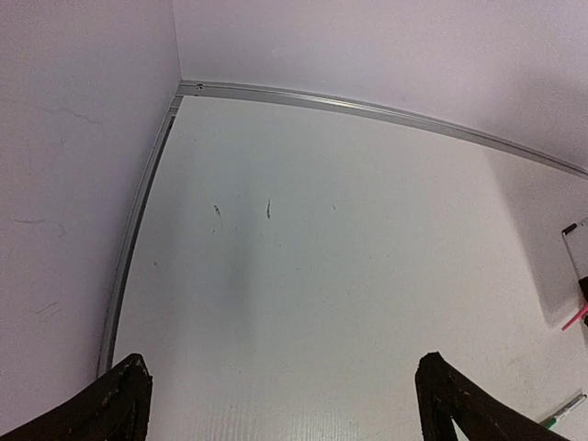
Are the camera and the spot at pixel column 235, row 175 separated by more than 90 centimeters?

no

Are the camera and the spot at pixel column 552, row 135 separated by more than 30 centimeters?

yes

Are the camera and the spot at pixel column 387, row 101 separated by more than 20 centimeters?

yes

Are the camera and the spot at pixel column 393, row 226 separated by more than 26 centimeters?

yes

Are the camera and the spot at pixel column 516, row 14 separated by more than 10 centimeters?

yes

Are the camera and the spot at pixel column 302, row 48 separated by more than 20 centimeters?

yes

Is the spot at pixel column 167, row 156 less than 90 centimeters from the camera?

yes

Tell me how far it is between the spot at pixel column 552, row 135 and the spot at pixel column 387, row 101.

41.8 centimeters

